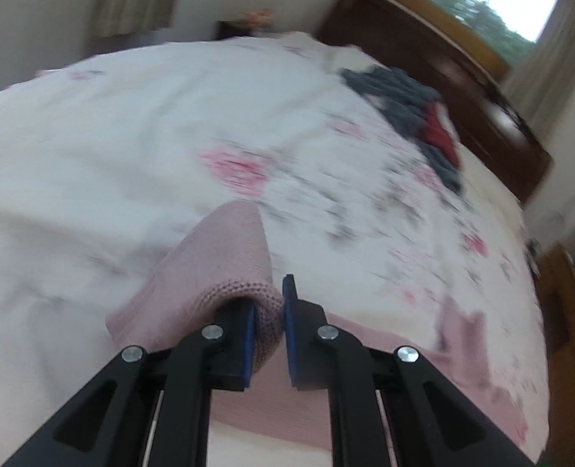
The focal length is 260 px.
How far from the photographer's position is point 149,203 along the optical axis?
0.24 meters

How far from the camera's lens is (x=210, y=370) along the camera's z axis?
6.3 centimetres

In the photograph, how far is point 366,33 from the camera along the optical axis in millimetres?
1127

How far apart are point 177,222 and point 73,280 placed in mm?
122

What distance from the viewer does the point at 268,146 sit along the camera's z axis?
41.9 cm

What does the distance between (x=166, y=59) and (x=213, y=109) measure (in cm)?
21.8

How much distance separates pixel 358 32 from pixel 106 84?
1.43 meters

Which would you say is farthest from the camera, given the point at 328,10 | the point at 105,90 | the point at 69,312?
the point at 328,10

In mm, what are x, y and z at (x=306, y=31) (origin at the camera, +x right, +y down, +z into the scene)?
(141, -1238, 1252)

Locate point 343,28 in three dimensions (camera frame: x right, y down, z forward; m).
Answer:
(0.349, -1.174, 1.139)

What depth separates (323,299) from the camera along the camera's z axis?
0.969 feet

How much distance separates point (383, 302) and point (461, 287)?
0.30 m

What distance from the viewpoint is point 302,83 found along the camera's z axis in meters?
0.66

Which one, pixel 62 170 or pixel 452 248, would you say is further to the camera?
pixel 452 248

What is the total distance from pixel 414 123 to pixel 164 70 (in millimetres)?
845

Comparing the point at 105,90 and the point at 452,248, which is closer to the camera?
the point at 105,90

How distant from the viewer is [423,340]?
0.34 metres

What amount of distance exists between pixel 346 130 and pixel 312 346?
2.034 ft

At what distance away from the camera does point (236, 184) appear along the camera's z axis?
0.34m

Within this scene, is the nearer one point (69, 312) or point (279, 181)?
point (69, 312)

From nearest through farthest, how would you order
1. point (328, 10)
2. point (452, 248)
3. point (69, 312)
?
point (69, 312) < point (452, 248) < point (328, 10)

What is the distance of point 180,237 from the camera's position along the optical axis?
0.24 m

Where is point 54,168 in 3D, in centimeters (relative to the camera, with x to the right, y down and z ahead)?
(-25.2, -6.7, 19.1)
